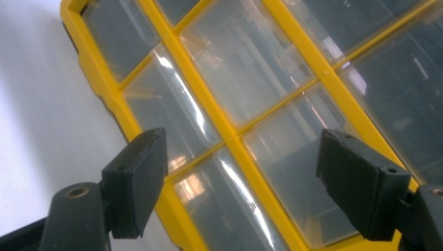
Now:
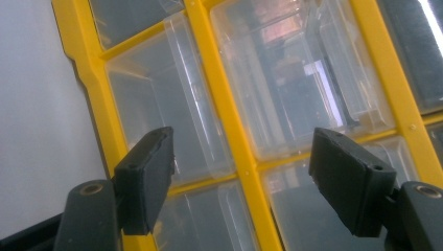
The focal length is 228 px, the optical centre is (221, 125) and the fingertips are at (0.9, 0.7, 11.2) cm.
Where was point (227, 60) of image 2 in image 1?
[199, 65]
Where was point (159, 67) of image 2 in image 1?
[161, 85]
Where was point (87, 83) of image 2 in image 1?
[113, 109]
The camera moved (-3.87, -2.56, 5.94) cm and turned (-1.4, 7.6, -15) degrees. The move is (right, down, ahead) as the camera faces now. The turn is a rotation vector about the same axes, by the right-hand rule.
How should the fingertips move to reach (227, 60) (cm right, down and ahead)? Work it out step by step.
Match in image 1: (199, 65)
Lens distortion: small
Without the rotation = (199, 65) rotated by (1.4, -7.6, 15) degrees = (186, 50)
Parallax in x = 186 − 227 = -41 px
Pixels from centre = 186 − 221 = -35 px
Depth = (focal length × move right − pixels from centre × move ahead) ÷ parallax = (228 × (-3.87) − (-35) × 5.94) ÷ (-41) = (-882.36 − (-207.9)) ÷ (-41) = -674.46 ÷ (-41) = 16.5 cm
Right of the camera = (x − centre x) × depth ÷ focal length = (227 − 221) × 16.5 ÷ 228 = 0.4 cm
Down from the camera = (y − centre y) × depth ÷ focal length = (60 − 125) × 16.5 ÷ 228 = -4.7 cm
Offset = (right, down, depth) − fingertips = (0.4, -4.7, 16.5) − (0.9, 0.7, 11.2) = (-0.5, -5.4, 5.3) cm
Would the fingertips close on that exact spot? no
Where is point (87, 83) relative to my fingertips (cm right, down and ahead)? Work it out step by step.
Match in image 1: (113, 109)
Lens distortion: small, but there's too little parallax to triangulate reliably
Depth ≈ 17.9 cm
Right of the camera = (x − centre x) × depth ÷ focal length = (87 − 221) × 17.9 ÷ 228 = -10.5 cm
Down from the camera = (y − centre y) × depth ÷ focal length = (83 − 125) × 17.9 ÷ 228 = -3.3 cm
Offset = (right, down, depth) − fingertips = (-10.5, -3.3, 17.9) − (0.9, 0.7, 11.2) = (-11.4, -4.0, 6.7) cm
Would the fingertips close on that exact spot? no
